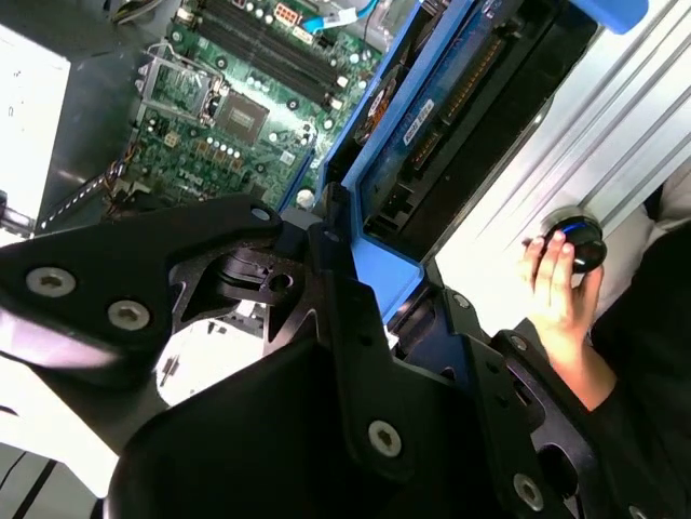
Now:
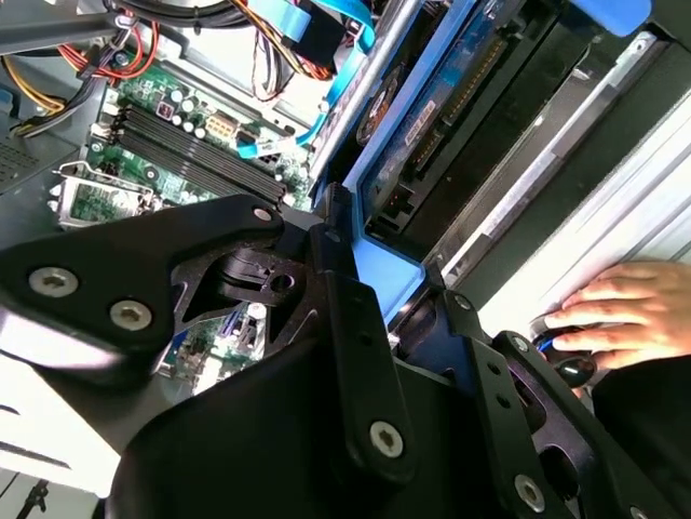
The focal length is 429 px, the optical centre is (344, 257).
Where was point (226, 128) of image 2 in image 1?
[291, 14]
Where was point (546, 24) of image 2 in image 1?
moved
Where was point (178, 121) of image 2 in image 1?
[251, 8]
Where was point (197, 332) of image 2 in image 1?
hidden
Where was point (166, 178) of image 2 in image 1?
[234, 67]
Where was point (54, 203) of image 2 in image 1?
[140, 83]
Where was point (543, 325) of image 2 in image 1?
[557, 219]
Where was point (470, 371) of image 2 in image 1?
on the gripper
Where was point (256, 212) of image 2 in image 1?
on the gripper
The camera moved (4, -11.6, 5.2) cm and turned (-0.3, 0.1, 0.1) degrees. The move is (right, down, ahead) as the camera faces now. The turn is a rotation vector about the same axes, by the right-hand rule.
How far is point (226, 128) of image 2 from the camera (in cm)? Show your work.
In image 1: (291, 14)
Lens distortion: small
Without the rotation = (291, 14) rotated by (0.3, -0.1, -0.1) degrees = (290, 11)
Parallax in y = 11 - 128 = -117 px
Pixels from centre = 11 - 257 = -246 px
Depth = (focal length × move down - pixels from centre × move ahead) / parallax = (429 × (-11.6) - (-246) × 5.2) / (-117) = (-4976.4 - (-1279.2)) / (-117) = -3697.2 / (-117) = 31.6 cm
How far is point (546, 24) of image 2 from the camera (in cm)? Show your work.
In image 1: it moved, so can't triangulate
Depth by eye ≈ 11.5 cm
